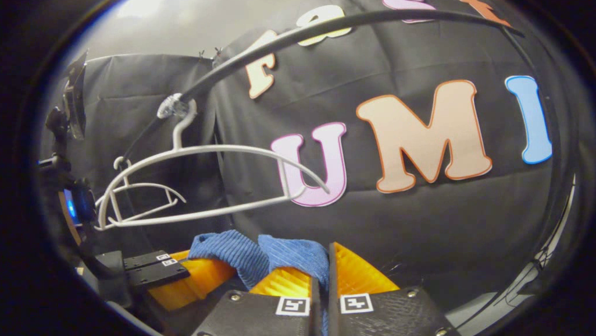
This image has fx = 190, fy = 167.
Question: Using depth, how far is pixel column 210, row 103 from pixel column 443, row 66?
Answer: ~1067 millimetres

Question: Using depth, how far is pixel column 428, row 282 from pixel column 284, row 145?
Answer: ~813 millimetres

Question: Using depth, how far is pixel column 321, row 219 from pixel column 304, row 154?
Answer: ~272 millimetres

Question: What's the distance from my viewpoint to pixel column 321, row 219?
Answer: ~631 millimetres

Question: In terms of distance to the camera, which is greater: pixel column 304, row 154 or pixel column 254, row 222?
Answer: pixel column 254, row 222

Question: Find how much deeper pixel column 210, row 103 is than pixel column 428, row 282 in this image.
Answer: ~496 millimetres

